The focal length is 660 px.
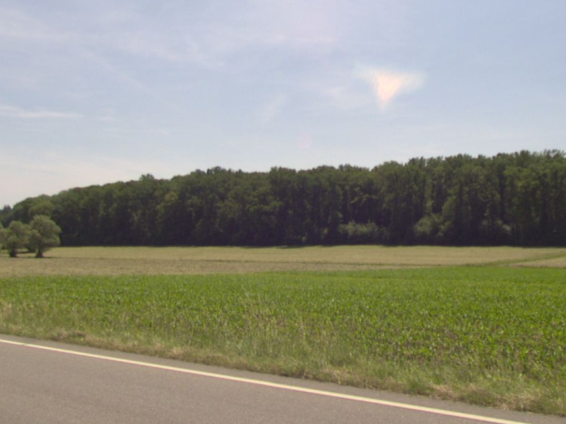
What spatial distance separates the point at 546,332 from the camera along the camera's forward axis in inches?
712

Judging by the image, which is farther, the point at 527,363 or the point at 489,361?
the point at 489,361

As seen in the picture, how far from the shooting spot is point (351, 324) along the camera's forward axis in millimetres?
23052

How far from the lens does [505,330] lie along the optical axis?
2085 centimetres

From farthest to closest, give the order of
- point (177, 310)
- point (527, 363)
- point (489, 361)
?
point (177, 310), point (489, 361), point (527, 363)

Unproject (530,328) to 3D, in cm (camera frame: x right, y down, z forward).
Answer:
(758, 350, 1999)

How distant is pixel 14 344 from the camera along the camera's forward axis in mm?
11479

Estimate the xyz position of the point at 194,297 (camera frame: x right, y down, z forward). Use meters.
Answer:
(-4.91, 4.64, 36.43)

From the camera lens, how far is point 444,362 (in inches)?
636

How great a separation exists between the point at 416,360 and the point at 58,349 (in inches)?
358

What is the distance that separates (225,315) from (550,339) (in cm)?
1321

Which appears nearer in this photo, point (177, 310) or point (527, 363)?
point (527, 363)

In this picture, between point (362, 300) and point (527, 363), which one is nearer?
point (527, 363)

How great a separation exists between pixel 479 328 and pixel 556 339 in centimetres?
322

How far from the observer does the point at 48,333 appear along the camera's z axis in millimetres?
13009

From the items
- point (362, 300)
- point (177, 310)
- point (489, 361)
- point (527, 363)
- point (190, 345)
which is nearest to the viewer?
point (190, 345)

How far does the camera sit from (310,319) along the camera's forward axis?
2590 cm

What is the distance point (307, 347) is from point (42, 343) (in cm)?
472

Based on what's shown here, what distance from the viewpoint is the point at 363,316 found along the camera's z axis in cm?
2517

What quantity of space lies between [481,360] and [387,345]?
258cm

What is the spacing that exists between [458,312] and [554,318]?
3.37 meters

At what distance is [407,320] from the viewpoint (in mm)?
22886

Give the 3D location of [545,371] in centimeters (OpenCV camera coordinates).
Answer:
(537, 319, 1329)
